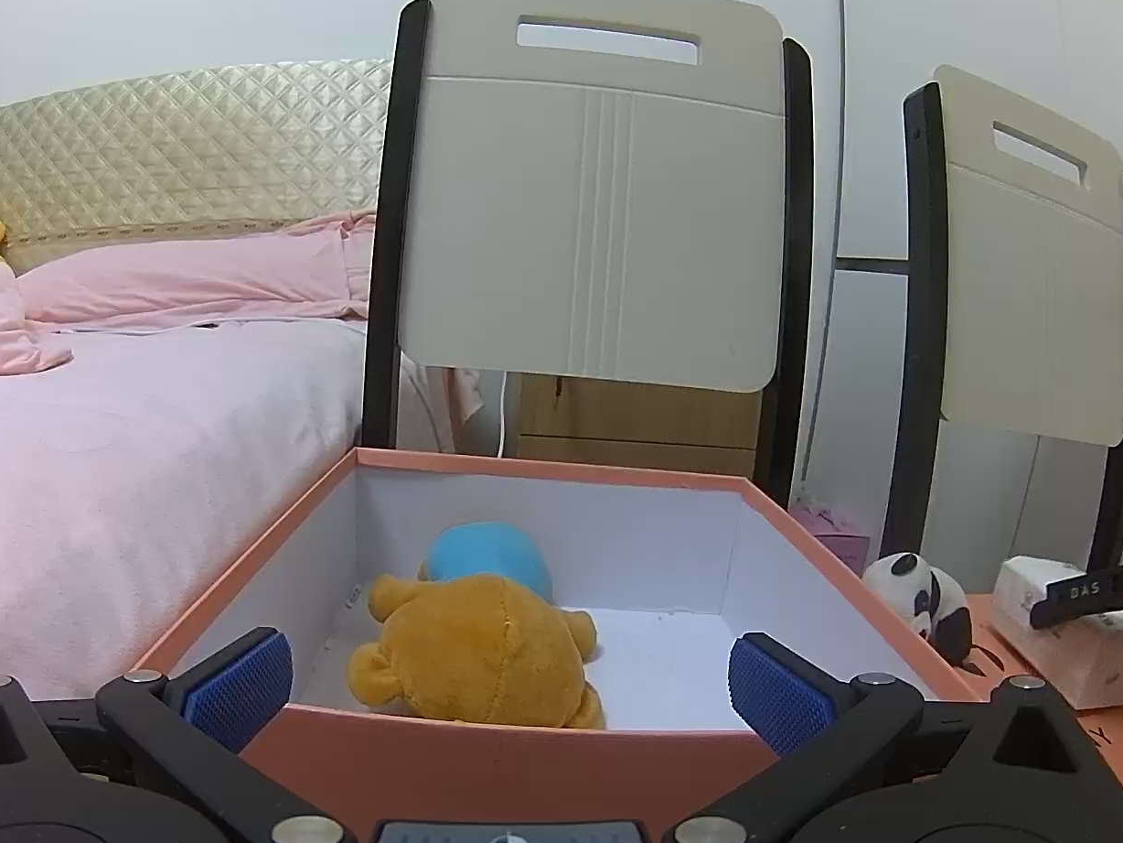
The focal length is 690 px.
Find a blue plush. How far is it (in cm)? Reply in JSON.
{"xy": [466, 550], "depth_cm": 44.8}
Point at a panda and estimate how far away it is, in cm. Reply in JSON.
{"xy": [918, 591], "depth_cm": 37.5}
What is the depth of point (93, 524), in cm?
23.5
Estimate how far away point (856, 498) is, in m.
1.255
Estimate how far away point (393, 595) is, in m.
0.430
